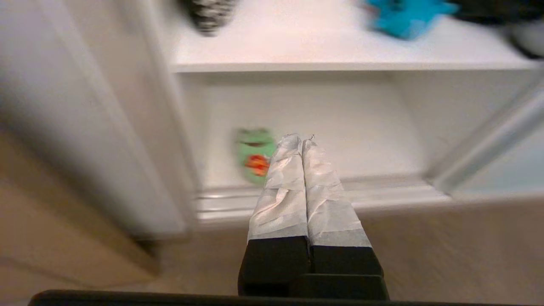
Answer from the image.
**hey which is further back, the spot at (63, 61) or the spot at (351, 132)**
The spot at (351, 132) is the farther one.

**What's the spatial distance between the spot at (336, 129) and the spot at (77, 111)?**
I'd say 78.5cm.

**Please estimate how far the spot at (351, 132) lies from the spot at (93, 63).**
I'd say 82.2cm.

**How far is the spot at (184, 273) away from the spot at (63, 61)?**
It's about 62.2cm.

**What's the depth to the spot at (336, 129)?**
Estimated at 96.9cm.

**Which is closer: the spot at (93, 63), the spot at (449, 75)?**
The spot at (93, 63) is in front.

**Quick one: depth of the spot at (184, 273)?**
That's 74.5cm.

**Camera-to-spot at (77, 111) range?**
I'd estimate 33.7cm.

